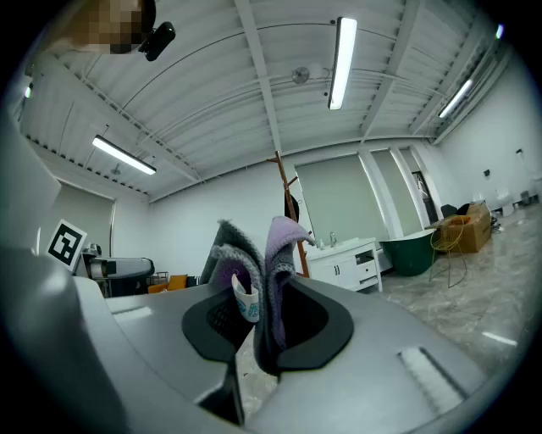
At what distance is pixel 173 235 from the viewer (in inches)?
99.74

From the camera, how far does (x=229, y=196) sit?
252.1 centimetres

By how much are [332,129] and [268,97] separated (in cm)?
150.8

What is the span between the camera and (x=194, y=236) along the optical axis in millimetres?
2445

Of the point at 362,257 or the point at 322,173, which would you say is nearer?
the point at 362,257

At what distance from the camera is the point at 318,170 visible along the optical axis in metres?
2.40

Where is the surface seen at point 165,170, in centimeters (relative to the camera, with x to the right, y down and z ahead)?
(-226.5, -88.7, 222.2)

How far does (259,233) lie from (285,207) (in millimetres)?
1470

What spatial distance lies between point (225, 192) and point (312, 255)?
2.02 meters

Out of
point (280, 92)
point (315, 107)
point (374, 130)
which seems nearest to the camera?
point (280, 92)

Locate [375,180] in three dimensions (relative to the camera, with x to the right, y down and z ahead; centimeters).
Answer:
(207.8, -62.1, 210.4)

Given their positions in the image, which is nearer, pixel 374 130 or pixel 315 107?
pixel 315 107

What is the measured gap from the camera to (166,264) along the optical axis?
239.6cm

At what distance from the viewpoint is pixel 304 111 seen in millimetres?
1685

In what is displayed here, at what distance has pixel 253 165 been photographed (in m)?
2.59

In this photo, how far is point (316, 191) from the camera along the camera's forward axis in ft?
7.56

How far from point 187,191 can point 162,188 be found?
0.86 metres

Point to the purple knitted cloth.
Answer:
(255,263)
